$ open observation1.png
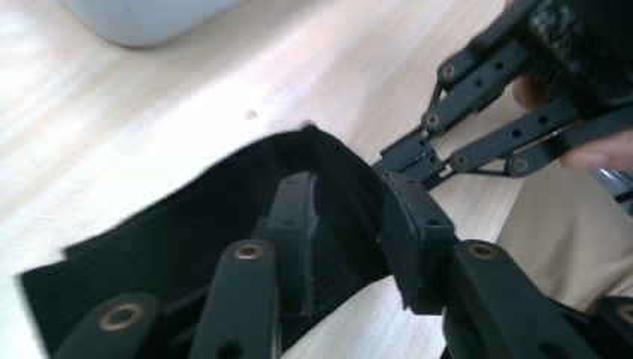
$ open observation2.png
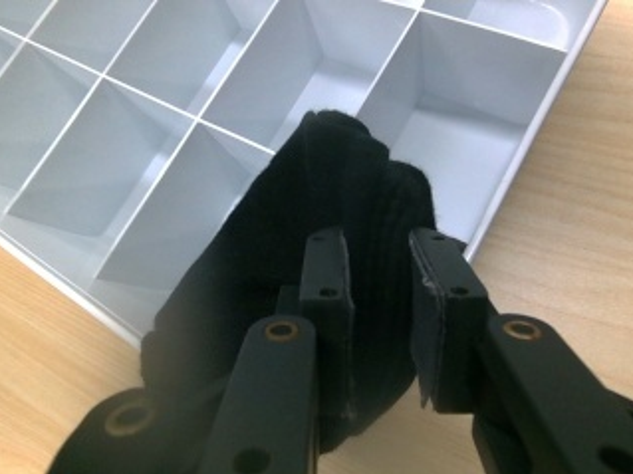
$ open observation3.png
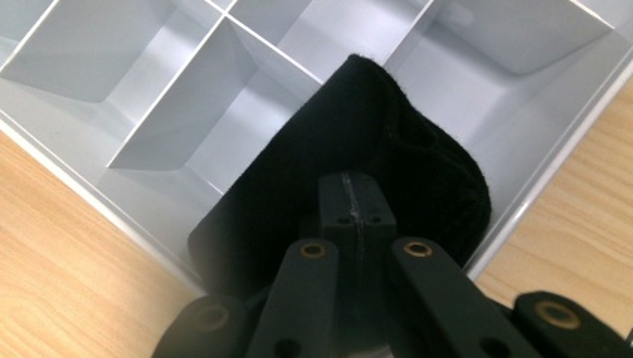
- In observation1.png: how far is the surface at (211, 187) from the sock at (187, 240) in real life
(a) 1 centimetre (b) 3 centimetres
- (b) 3 centimetres
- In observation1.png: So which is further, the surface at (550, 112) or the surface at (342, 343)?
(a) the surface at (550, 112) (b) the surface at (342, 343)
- (b) the surface at (342, 343)
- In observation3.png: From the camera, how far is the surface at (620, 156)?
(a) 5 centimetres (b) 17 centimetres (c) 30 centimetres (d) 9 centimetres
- (b) 17 centimetres
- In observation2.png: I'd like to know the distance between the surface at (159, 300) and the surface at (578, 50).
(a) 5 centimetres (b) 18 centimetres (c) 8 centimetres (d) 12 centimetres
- (b) 18 centimetres
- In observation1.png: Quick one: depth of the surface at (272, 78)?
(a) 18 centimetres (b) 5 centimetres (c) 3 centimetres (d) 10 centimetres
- (a) 18 centimetres
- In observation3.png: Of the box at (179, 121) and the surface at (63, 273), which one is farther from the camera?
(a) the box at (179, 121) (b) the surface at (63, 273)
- (b) the surface at (63, 273)
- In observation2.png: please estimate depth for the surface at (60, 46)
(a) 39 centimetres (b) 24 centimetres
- (b) 24 centimetres
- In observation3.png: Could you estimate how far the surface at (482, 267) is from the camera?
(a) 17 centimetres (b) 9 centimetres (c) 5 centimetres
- (b) 9 centimetres
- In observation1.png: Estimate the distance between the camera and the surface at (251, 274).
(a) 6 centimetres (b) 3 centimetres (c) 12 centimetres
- (a) 6 centimetres
